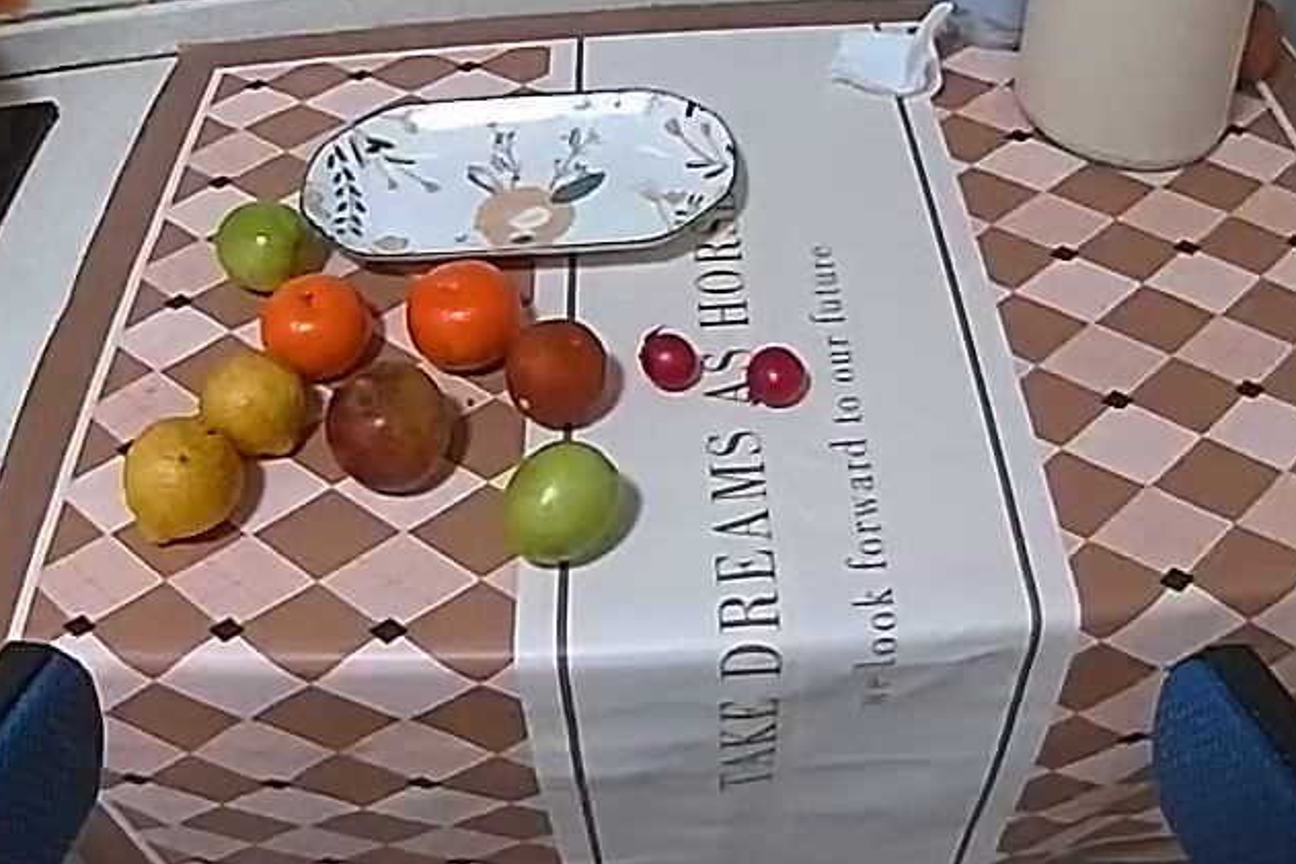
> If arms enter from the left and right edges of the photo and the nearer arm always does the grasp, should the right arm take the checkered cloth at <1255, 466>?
yes
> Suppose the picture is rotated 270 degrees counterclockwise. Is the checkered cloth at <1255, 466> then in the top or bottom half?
bottom
